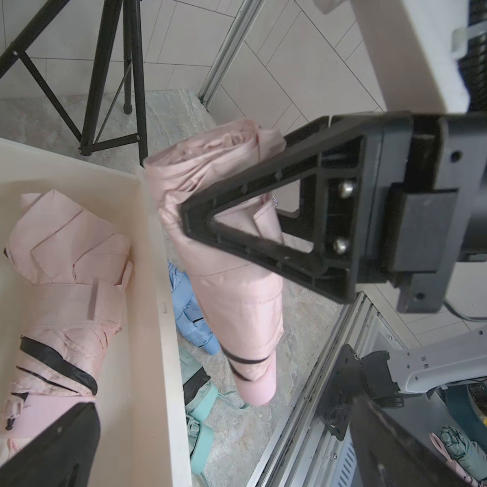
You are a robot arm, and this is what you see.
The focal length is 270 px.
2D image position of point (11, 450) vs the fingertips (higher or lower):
lower
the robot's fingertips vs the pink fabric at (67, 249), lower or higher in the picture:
lower
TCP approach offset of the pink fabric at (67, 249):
12.4 centimeters
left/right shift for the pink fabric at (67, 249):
left by 12.0 centimeters
